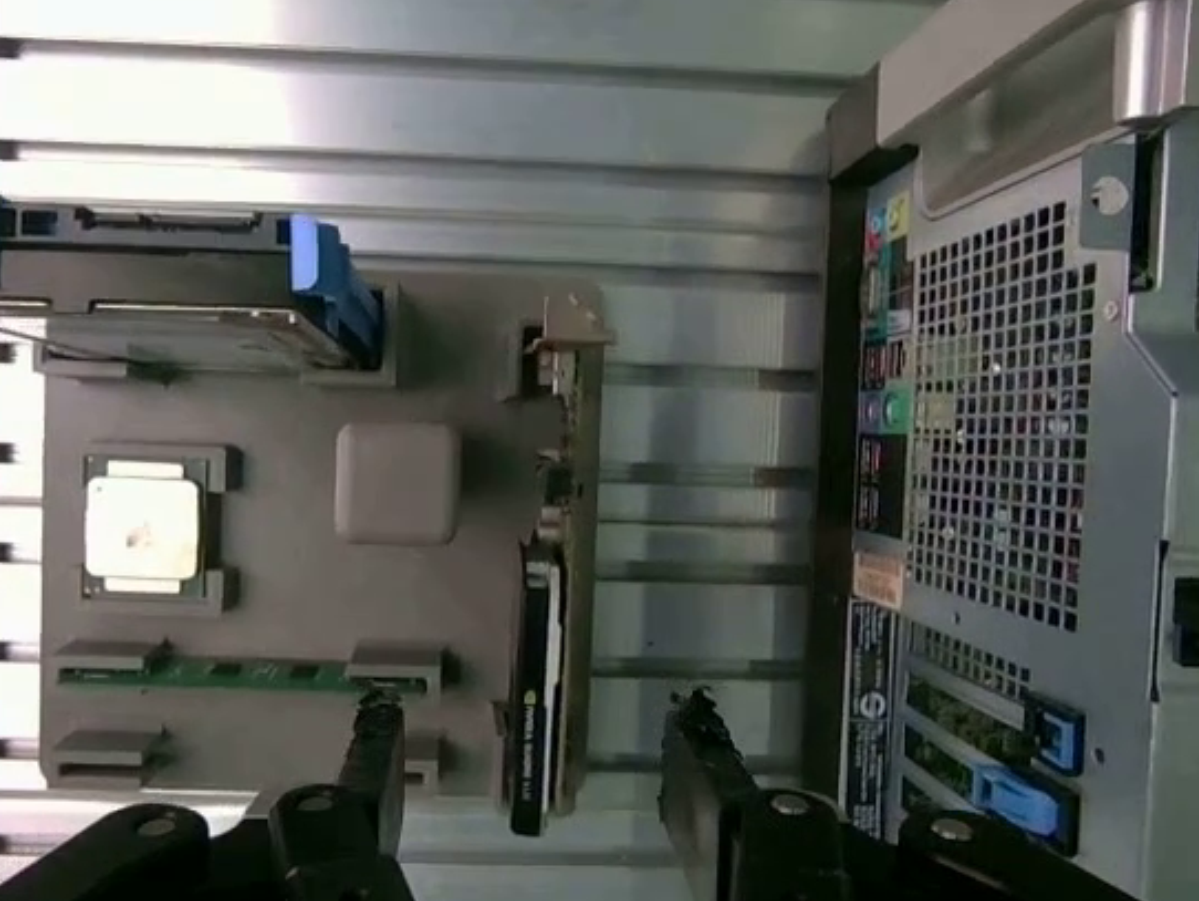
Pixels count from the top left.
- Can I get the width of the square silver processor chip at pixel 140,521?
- 4.3 cm
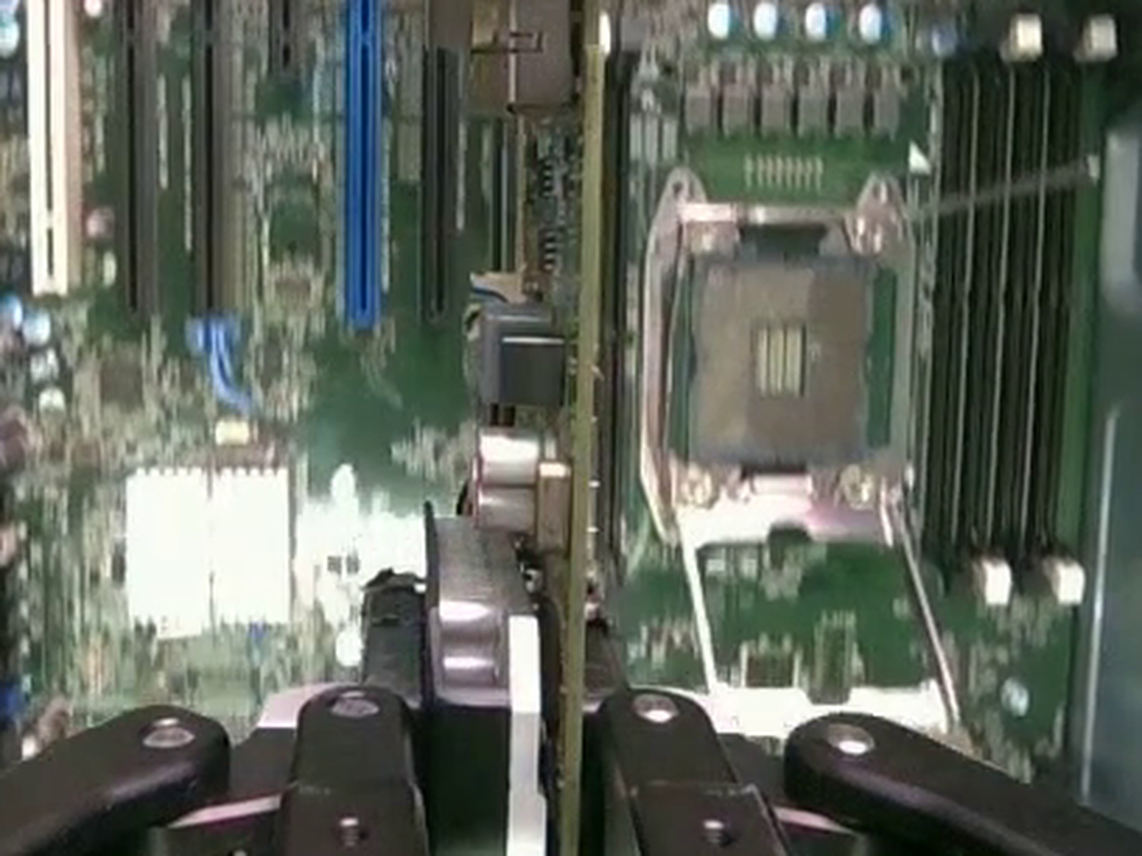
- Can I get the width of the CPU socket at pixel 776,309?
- 7.5 cm
